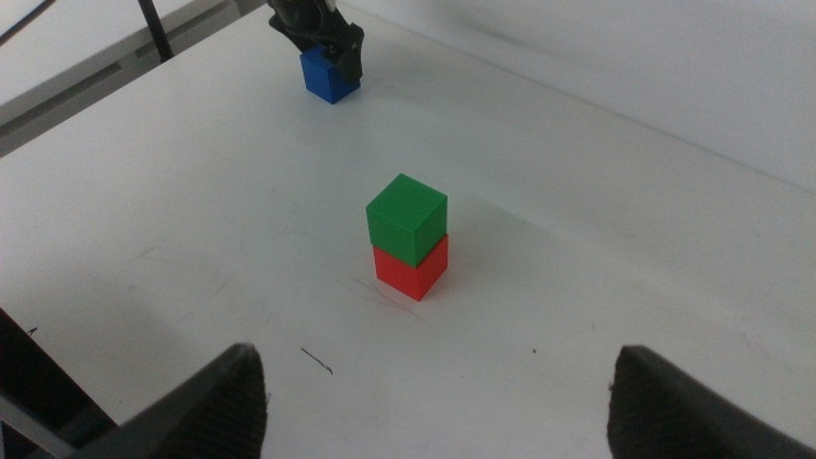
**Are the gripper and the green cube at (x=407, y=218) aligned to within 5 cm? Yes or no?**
No.

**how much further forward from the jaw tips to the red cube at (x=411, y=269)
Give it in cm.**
36.9

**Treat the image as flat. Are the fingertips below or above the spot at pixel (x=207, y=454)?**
Above.

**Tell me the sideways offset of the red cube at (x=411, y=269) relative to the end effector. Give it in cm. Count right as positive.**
-0.3

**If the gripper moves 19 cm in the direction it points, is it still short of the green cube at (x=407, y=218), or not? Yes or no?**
Yes.

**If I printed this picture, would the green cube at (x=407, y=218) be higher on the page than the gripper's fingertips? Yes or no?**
Yes.

